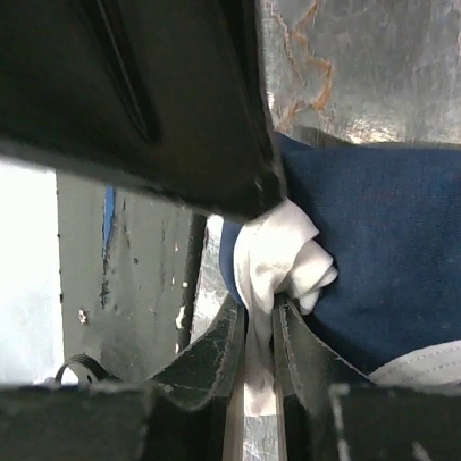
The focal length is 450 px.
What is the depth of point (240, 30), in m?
0.08
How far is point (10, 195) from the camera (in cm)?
30.1
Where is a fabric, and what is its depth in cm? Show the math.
Pixel: (454, 245)
Edge pixels: (455, 150), (455, 341)
Apparent size = 341 − 150 = 191 px
Actual size ≈ 4.7 cm
Depth = focal length × actual size ÷ apparent size = 450 × 4.7 ÷ 191 = 11.1 cm
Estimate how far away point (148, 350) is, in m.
0.23
